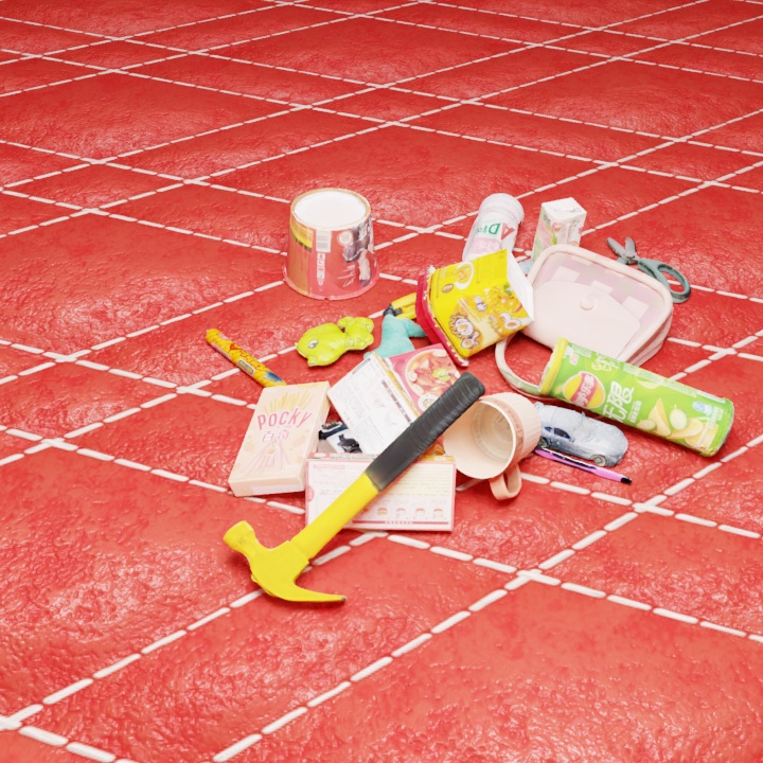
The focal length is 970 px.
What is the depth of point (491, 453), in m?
1.026
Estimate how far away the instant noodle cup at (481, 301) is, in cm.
121.9
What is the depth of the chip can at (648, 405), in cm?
113.2
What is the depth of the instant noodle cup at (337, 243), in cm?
134.4
